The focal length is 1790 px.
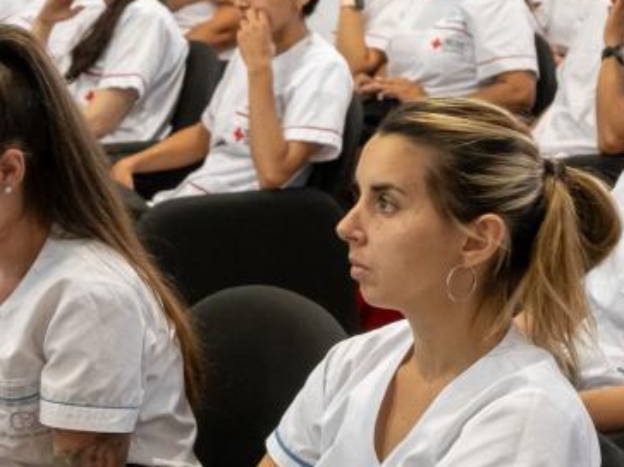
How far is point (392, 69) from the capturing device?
541 centimetres

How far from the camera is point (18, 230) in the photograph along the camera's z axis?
2.37 metres

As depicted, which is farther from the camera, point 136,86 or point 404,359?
point 136,86

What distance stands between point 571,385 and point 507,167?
251 millimetres

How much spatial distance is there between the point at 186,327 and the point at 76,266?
18 cm

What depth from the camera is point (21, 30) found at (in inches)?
95.1

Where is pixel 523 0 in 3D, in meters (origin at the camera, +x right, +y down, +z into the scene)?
(0.61, -0.67, 5.17)

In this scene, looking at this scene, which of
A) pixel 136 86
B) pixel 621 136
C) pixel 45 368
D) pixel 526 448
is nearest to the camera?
pixel 526 448

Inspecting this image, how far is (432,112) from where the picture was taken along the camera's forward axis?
2.04 meters

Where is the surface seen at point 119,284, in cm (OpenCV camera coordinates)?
(-25, 7, 230)

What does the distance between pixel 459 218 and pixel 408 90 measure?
3186 millimetres

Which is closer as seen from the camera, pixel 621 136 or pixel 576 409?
pixel 576 409

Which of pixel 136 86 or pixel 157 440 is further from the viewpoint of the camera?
pixel 136 86

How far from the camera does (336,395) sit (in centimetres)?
206

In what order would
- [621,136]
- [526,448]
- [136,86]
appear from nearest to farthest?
[526,448] < [621,136] < [136,86]

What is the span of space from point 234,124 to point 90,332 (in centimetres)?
228

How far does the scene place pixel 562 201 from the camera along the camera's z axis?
2.01 m

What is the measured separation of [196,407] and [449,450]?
64cm

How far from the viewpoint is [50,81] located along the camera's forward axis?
2380 mm

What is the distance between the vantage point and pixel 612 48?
13.5 ft

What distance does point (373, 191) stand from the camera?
2032mm

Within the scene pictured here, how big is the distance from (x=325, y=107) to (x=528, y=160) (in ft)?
7.31

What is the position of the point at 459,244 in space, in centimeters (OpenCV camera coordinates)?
(16, 1, 199)
